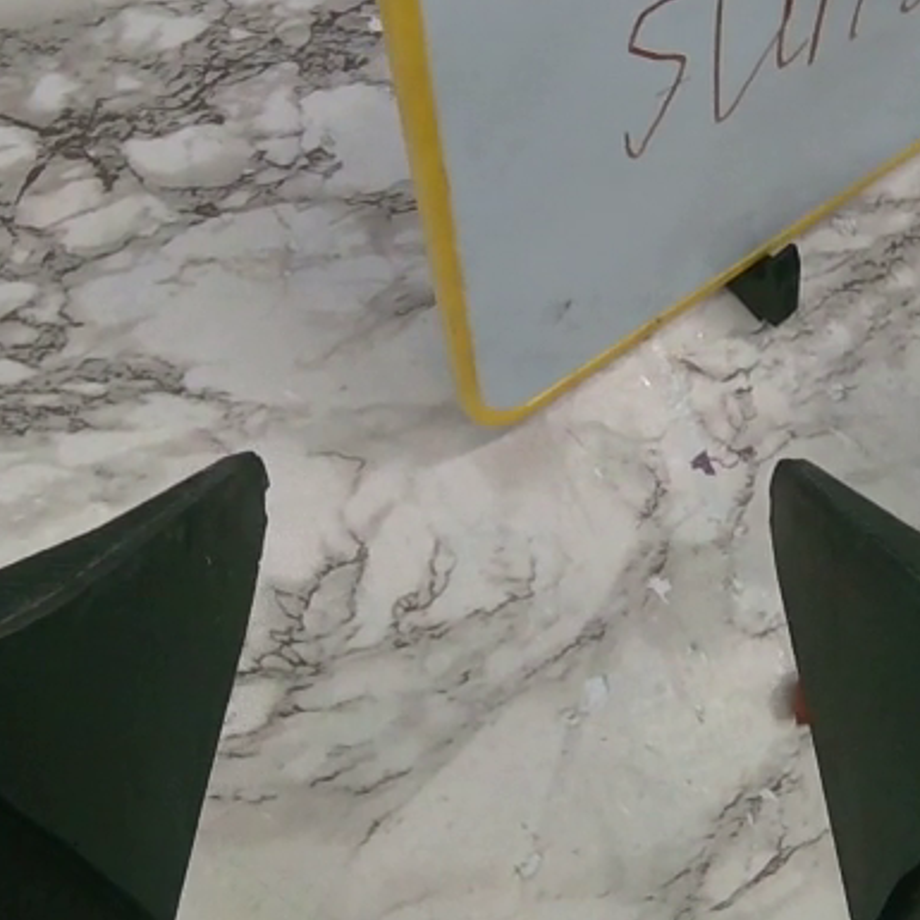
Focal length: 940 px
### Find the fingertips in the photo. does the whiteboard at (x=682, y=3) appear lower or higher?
In the photo, the whiteboard at (x=682, y=3) appears higher than the fingertips.

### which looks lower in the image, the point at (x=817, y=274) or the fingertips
In the image, the fingertips appear lower than the point at (x=817, y=274).

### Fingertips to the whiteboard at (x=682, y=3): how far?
Straight-line range from the fingertips to the whiteboard at (x=682, y=3): 119 millimeters.

